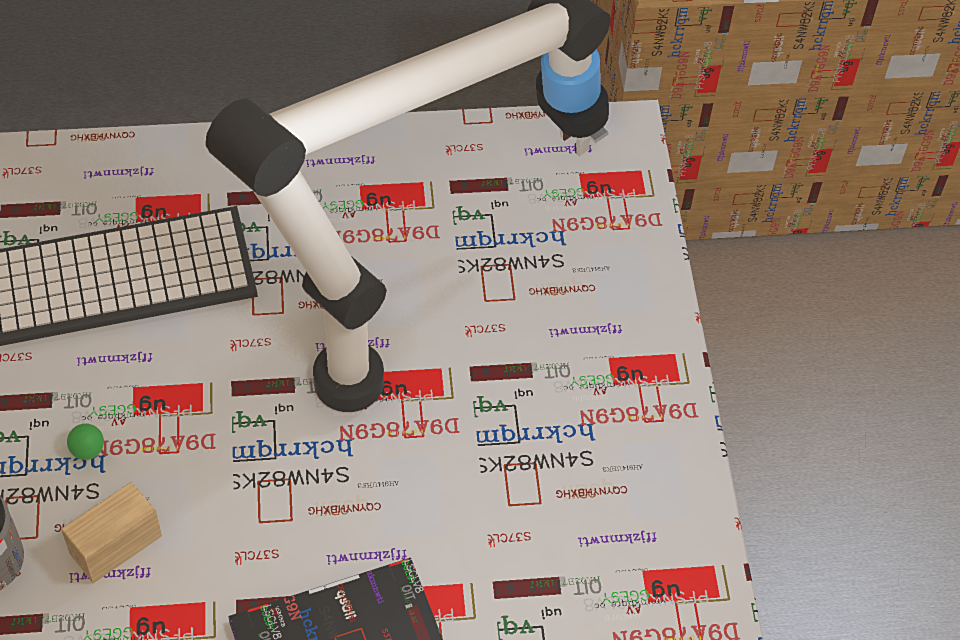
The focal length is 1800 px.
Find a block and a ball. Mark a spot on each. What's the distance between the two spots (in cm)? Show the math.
Block: pixel (112, 532), depth ≈ 186.4 cm
Ball: pixel (85, 441), depth ≈ 195.1 cm
Difference in the image plane ≈ 10.0 cm
Depth difference = 195.1 - 186.4 = 8.7 cm
Distance = √(difference in the image plane² + depth difference²) = √(10.0² + 8.7²) = 13.3 cm
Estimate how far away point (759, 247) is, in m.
3.354
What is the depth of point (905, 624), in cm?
293.7
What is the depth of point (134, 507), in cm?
188.1
